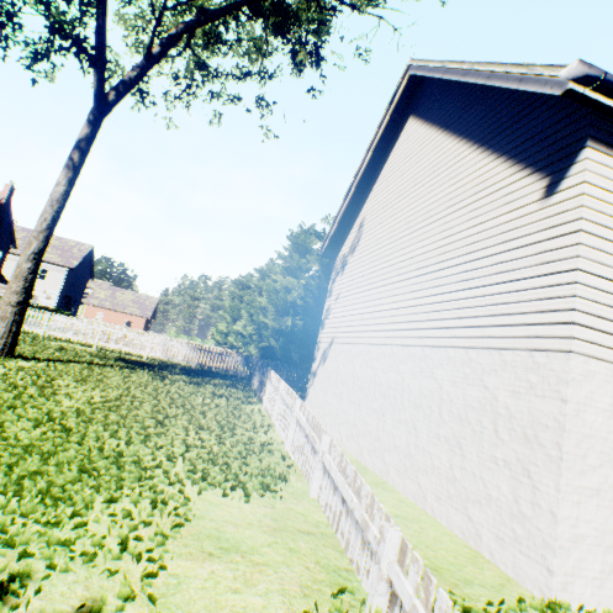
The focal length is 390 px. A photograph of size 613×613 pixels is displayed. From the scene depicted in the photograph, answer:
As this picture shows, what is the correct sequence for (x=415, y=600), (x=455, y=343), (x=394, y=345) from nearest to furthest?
(x=415, y=600)
(x=455, y=343)
(x=394, y=345)

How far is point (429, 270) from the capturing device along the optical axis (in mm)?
8031

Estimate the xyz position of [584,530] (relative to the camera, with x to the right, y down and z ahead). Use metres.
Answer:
(3.00, 2.40, 4.47)

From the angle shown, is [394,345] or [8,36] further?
[8,36]

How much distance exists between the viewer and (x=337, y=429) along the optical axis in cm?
1071

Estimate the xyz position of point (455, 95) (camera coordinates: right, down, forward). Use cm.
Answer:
(341, -483, 867)

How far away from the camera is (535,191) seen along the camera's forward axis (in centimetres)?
568

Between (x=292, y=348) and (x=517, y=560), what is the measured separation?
21334 mm

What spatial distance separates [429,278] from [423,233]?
1236mm

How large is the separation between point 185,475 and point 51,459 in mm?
1630

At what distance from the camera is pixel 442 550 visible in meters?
5.09

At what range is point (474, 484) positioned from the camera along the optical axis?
564 centimetres

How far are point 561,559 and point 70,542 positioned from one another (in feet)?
15.8

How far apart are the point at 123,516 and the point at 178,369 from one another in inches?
628

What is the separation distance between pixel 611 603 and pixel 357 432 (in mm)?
5464

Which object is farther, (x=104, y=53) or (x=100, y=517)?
(x=104, y=53)

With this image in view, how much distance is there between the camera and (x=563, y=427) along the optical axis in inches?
179

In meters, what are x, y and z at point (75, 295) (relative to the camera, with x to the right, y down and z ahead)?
(-33.38, -1.81, 57.04)

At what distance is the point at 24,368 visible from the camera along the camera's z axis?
1056 cm

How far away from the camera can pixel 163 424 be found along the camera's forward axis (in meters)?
7.87

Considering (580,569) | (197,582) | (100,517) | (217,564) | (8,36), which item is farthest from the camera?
(8,36)

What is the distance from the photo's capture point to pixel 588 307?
4759mm

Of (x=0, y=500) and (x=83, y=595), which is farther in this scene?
(x=0, y=500)
